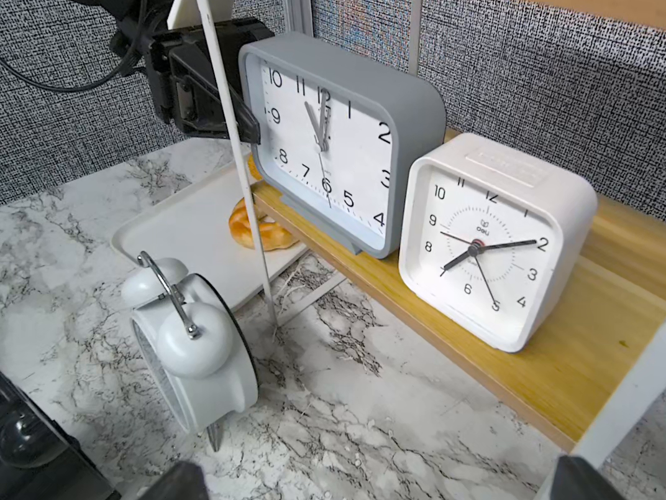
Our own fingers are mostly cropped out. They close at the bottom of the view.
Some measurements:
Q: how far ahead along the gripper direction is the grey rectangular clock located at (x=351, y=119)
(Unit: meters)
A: 0.192 m
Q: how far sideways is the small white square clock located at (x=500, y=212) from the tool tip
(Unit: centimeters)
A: 5.8 cm right
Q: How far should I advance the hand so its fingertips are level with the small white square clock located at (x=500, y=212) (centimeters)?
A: 13.1 cm
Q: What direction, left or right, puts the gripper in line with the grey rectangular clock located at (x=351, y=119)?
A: left
